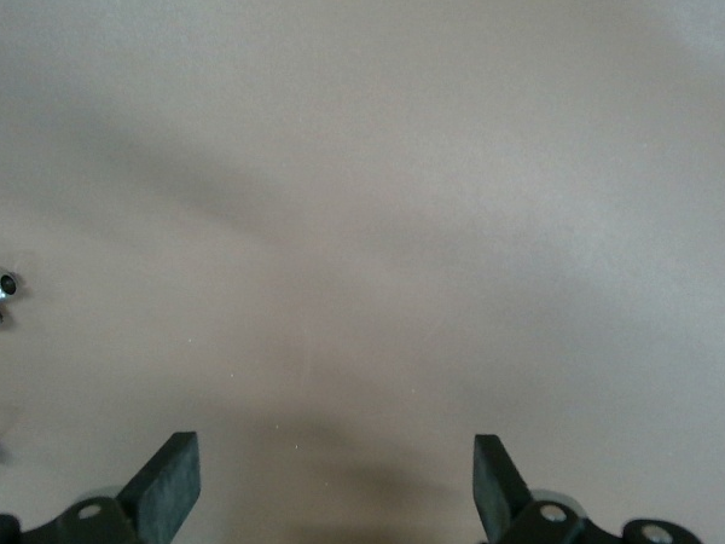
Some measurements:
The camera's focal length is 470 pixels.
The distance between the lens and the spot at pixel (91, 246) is 33.1 centimeters.
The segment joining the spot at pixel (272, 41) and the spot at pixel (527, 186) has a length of 20.0 centimeters.
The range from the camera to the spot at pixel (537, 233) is 35.2 centimeters.
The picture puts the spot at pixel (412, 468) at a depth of 41.2 centimeters.
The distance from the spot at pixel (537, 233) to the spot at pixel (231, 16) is 25.7 centimeters.
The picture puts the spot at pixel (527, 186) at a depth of 34.1 centimeters.
